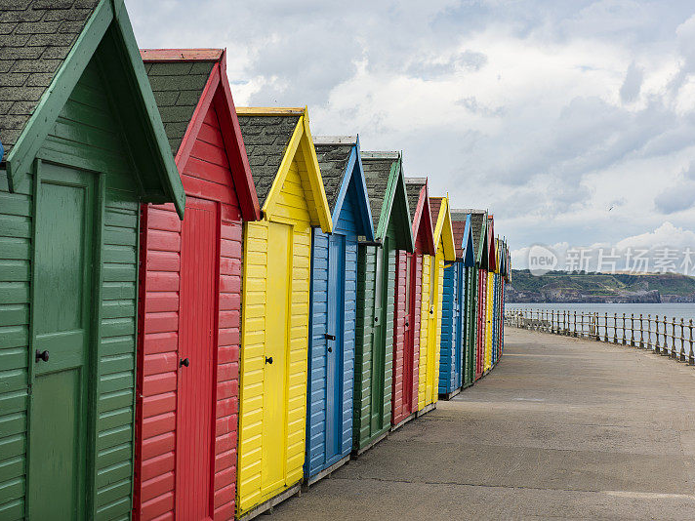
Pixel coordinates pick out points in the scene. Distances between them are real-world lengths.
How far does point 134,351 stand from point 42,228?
115 centimetres

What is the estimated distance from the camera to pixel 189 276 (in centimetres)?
598

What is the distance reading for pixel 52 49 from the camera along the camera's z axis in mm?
3853

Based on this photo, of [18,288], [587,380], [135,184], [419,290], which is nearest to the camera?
[18,288]

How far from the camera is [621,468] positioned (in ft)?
33.5

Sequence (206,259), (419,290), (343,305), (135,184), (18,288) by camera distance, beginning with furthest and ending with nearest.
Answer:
(419,290), (343,305), (206,259), (135,184), (18,288)

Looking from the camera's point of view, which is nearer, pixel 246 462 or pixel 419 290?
pixel 246 462

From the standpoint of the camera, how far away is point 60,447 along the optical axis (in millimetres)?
4397

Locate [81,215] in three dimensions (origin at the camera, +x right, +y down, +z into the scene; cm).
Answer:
(-132, -23, 458)

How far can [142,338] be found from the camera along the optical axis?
5.23 meters

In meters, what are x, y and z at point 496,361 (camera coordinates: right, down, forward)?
(4.54, 3.08, 28.08)

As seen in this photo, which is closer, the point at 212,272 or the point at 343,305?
the point at 212,272

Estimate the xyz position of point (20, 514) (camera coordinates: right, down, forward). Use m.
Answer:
(-1.43, 1.11, 4.05)

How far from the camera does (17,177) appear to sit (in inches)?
137

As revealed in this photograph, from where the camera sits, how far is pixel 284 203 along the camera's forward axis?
7899mm

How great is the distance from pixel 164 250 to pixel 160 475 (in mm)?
1349

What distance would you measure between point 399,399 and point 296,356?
492 centimetres

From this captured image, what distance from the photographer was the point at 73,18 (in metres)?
3.97

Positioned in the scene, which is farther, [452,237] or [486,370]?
[486,370]

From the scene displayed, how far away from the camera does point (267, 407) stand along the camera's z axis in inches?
304

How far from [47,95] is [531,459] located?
27.3 feet

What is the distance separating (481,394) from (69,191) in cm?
1458

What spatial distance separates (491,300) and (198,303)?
20998 millimetres
